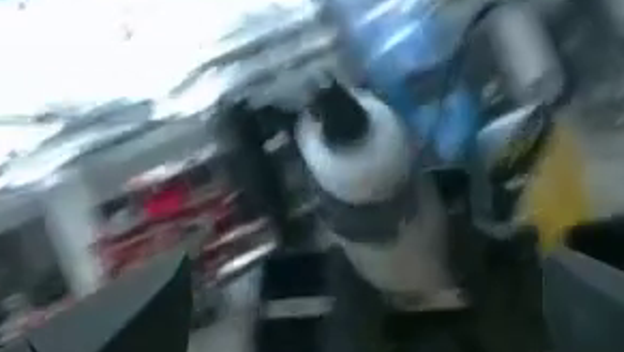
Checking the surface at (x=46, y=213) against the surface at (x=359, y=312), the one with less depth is the surface at (x=359, y=312).
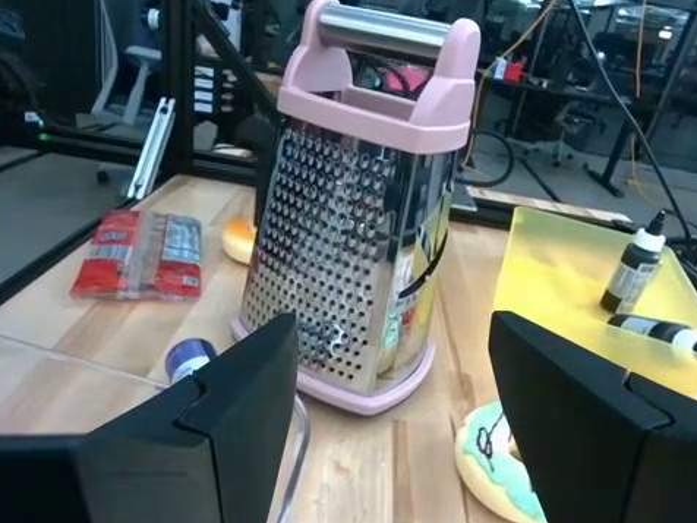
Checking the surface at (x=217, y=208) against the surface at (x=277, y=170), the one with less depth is the surface at (x=277, y=170).
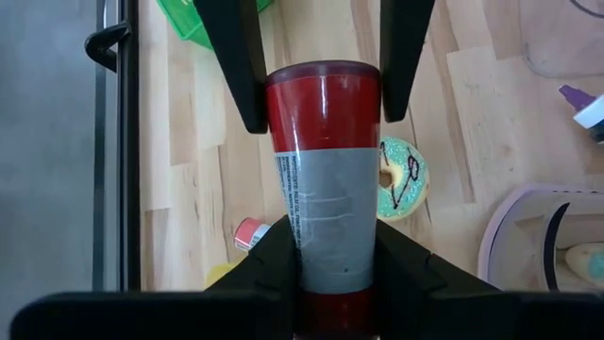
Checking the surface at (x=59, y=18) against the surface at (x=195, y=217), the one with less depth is the surface at (x=195, y=217).
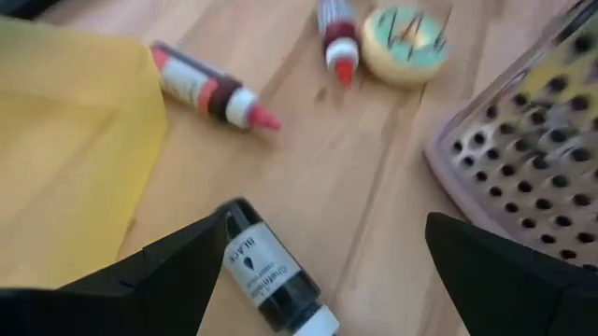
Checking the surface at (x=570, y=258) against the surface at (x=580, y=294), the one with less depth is the surface at (x=580, y=294).
